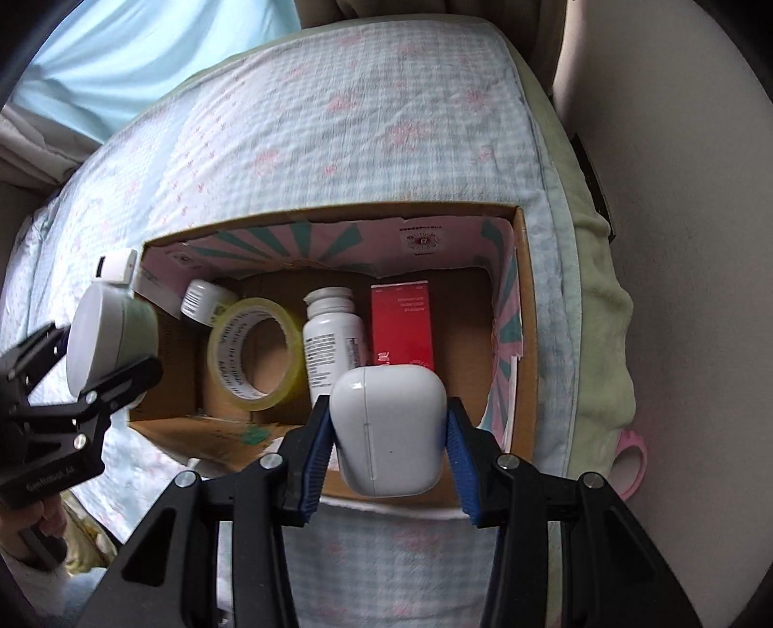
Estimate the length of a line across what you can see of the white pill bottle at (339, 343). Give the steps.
Real size ≈ 4.2 cm
Endpoints: (304, 348), (364, 341)
Apparent size = sqrt((364 - 304)^2 + (348 - 341)^2) = 60 px
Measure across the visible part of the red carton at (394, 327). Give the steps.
Real size ≈ 3.9 cm
Endpoints: (371, 329), (431, 325)
Apparent size = sqrt((431 - 371)^2 + (329 - 325)^2) = 60 px
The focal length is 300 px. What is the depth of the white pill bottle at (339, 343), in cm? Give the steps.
Depth = focal length * real size / apparent size = 300 * 4.2 / 60 = 21.0 cm
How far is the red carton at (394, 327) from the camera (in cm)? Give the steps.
Depth = focal length * real size / apparent size = 300 * 3.9 / 60 = 19.5 cm
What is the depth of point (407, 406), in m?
0.10
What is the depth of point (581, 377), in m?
0.20
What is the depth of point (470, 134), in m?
0.24
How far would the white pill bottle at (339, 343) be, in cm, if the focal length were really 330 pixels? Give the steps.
Depth = focal length * real size / apparent size = 330 * 4.2 / 60 = 23.1 cm
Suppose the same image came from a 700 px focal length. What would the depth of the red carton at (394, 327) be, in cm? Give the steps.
Depth = focal length * real size / apparent size = 700 * 3.9 / 60 = 45.5 cm
